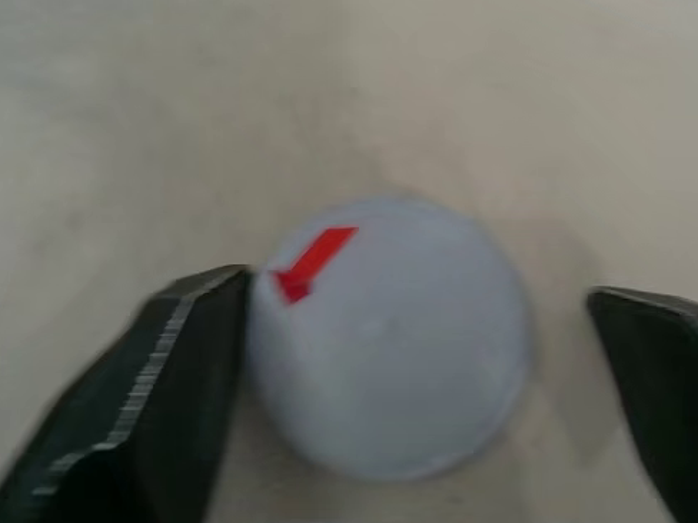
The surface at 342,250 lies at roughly 0.10 m from the camera.
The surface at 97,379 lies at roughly 0.07 m from the camera.
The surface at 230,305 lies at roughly 0.09 m from the camera.
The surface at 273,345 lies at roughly 0.09 m from the camera.
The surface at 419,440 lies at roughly 0.09 m from the camera.
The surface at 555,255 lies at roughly 0.11 m from the camera.
